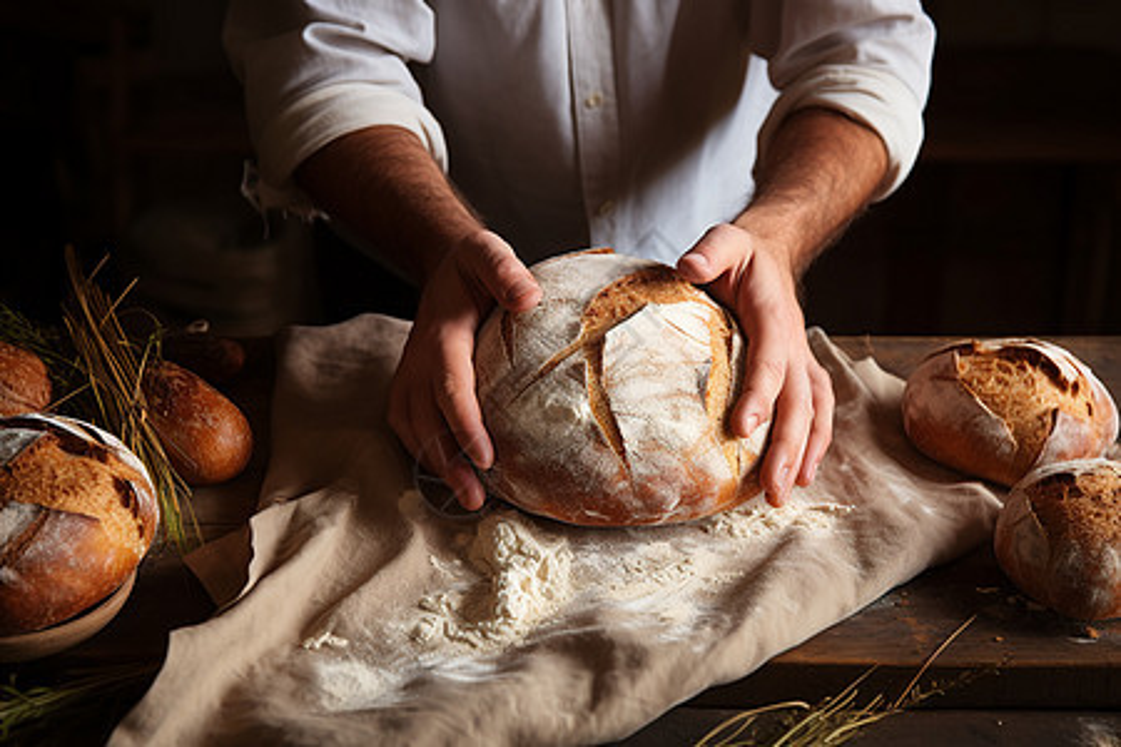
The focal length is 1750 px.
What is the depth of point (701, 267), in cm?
111.0
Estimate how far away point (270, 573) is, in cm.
104.5
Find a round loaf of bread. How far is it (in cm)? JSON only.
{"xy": [614, 397], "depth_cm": 108.6}
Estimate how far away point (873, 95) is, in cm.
132.6
